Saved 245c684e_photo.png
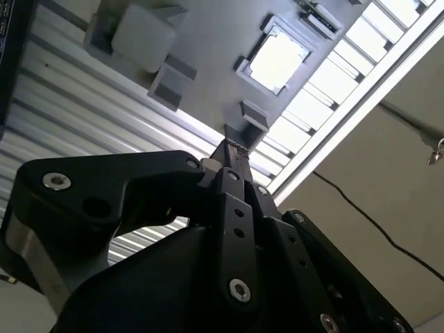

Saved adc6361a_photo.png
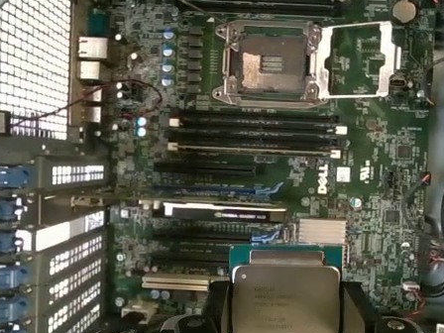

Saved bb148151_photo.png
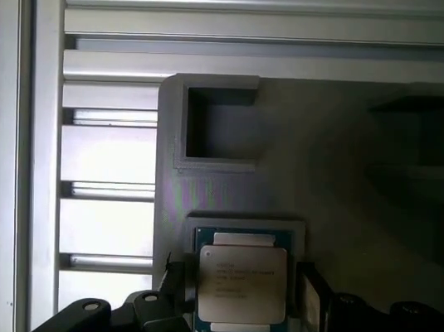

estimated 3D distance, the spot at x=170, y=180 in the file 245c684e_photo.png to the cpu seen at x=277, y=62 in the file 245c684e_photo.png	223 mm
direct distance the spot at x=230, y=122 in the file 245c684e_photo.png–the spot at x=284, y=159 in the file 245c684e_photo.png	92 mm
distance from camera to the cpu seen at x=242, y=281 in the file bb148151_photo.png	157 mm
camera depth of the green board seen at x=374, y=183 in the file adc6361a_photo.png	341 mm
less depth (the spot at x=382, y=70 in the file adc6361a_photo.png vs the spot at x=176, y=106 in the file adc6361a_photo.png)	the spot at x=382, y=70 in the file adc6361a_photo.png
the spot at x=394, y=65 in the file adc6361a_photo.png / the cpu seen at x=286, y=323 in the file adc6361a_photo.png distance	236 mm
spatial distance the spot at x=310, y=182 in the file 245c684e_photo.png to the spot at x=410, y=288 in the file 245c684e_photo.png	1260 mm
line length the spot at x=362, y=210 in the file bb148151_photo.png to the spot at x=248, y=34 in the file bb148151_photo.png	110 mm
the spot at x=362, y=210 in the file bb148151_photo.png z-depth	169 mm
